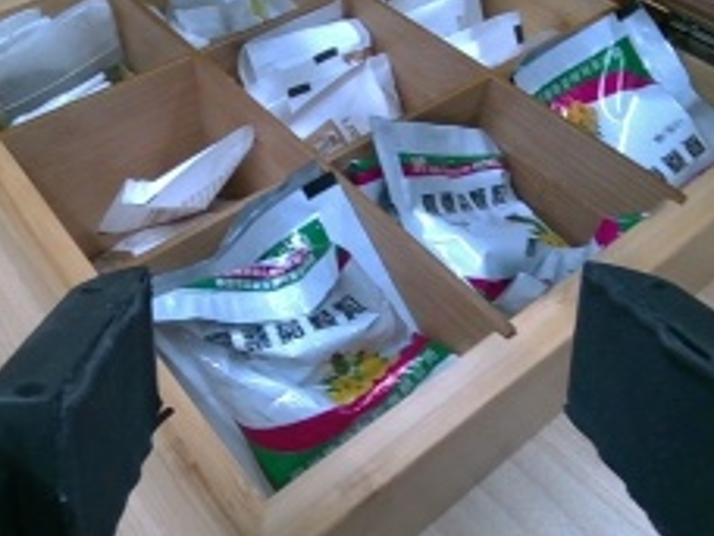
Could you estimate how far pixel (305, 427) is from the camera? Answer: It's 16.9 centimetres away.
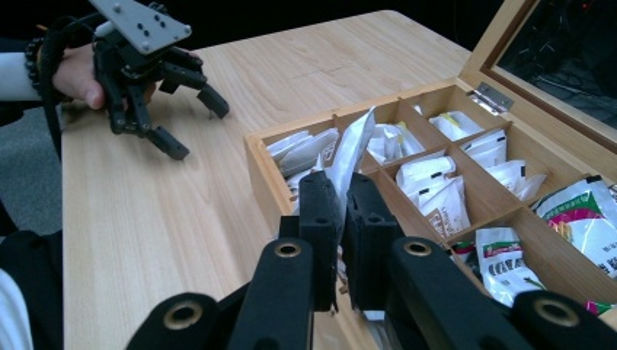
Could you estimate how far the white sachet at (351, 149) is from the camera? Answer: It's 11.3 centimetres away.
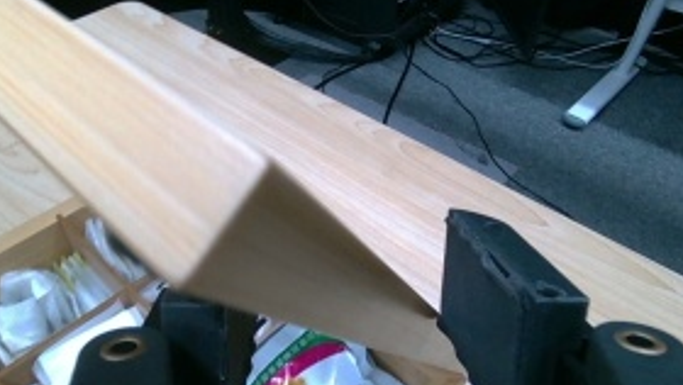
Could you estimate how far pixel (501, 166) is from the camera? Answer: It's 149.1 centimetres away.
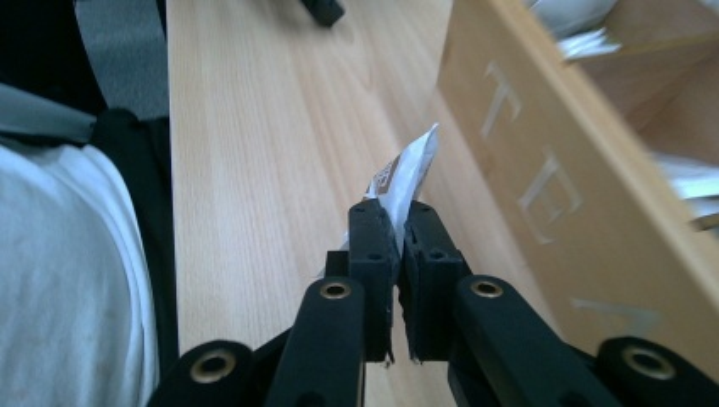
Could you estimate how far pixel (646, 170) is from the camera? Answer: It's 10.9 centimetres away.
